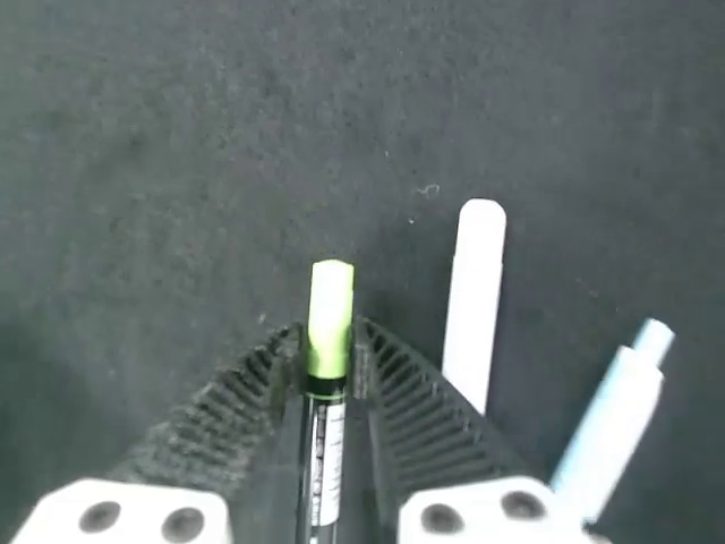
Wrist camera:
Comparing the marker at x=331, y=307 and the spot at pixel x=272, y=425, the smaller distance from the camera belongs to the spot at pixel x=272, y=425.
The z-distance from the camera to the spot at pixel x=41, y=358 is 5.6 inches.
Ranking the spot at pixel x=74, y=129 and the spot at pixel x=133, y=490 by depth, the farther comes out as the spot at pixel x=74, y=129.
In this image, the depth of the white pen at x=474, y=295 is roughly 5.5 inches.
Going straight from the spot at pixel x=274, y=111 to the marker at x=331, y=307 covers 2.2 inches.
